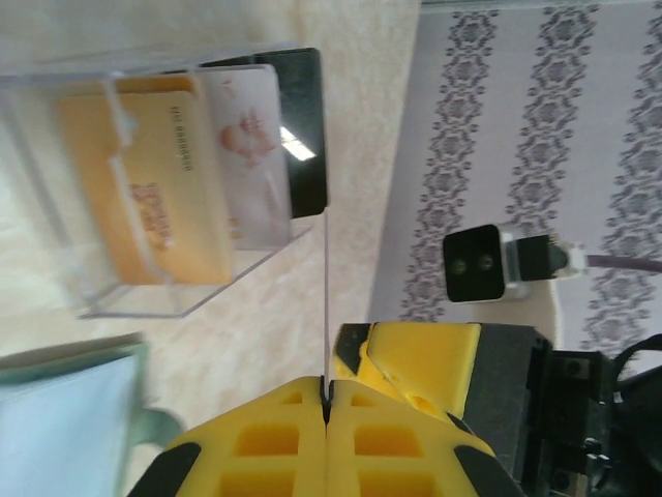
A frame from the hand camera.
Can you tell me which is farther away, the point at 60,299 or the point at 397,273?
A) the point at 60,299
B) the point at 397,273
Answer:
B
If I drew a straight line from the point at 73,39 to the point at 223,471, how long would it be?
A) 12.7 cm
B) 25.2 cm
C) 17.9 cm
D) 9.0 cm
Answer:
C
Could you check if the point at 223,471 is closer to the camera than 8.5 cm?
A) No
B) Yes
Answer:
B
Can you tell how far the point at 224,300 is from the camera?
A) 20.2 cm
B) 28.8 cm
Answer:
B
